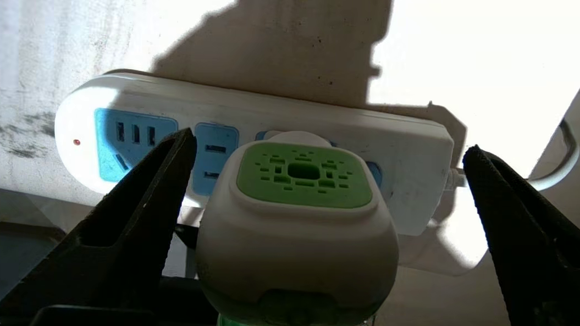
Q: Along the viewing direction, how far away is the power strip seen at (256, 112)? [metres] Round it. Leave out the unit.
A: 0.15
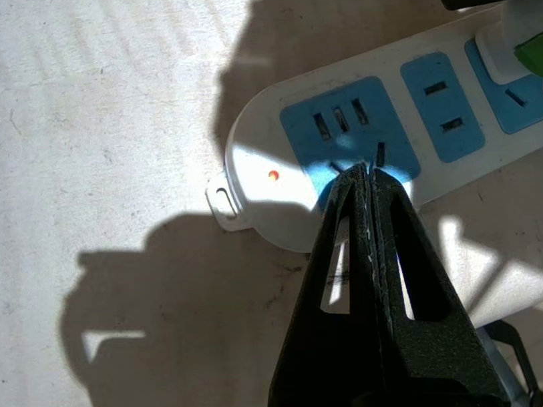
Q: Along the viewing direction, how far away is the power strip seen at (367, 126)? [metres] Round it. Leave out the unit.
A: 0.13
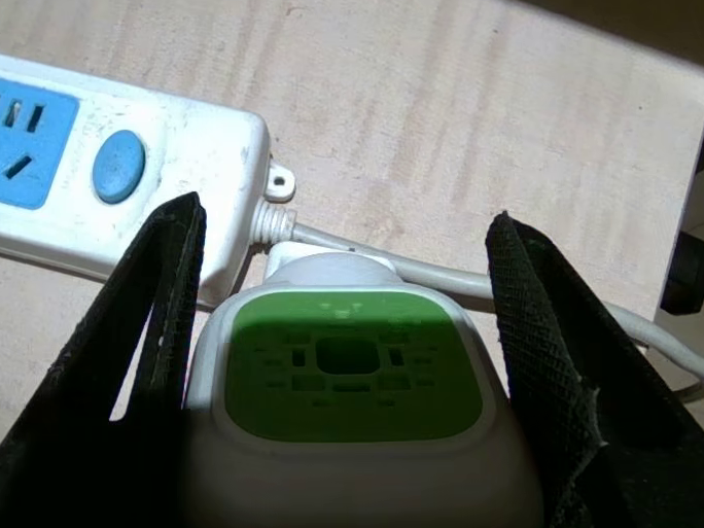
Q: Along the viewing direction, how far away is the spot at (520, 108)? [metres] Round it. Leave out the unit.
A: 0.22
